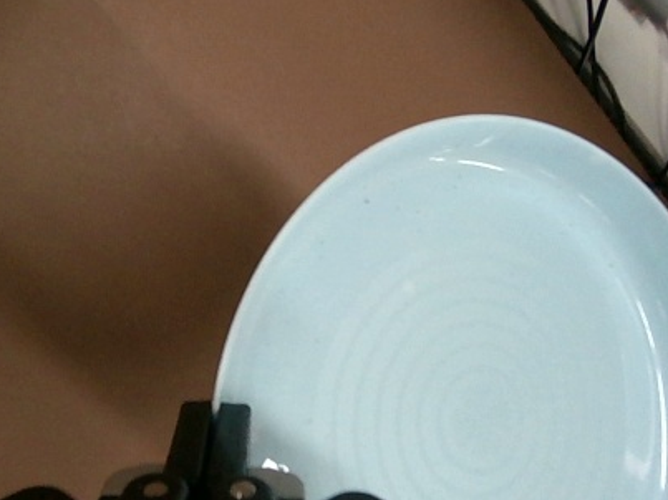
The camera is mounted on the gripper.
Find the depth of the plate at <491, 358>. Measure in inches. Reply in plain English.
Estimated at 7.7 inches.
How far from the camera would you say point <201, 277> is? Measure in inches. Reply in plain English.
I'd say 18.5 inches.
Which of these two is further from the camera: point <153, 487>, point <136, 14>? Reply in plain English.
Point <136, 14> is more distant.
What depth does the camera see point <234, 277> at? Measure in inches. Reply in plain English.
Point <234, 277> sits about 18.9 inches away.
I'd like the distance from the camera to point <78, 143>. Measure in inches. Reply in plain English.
Depth: 16.7 inches.
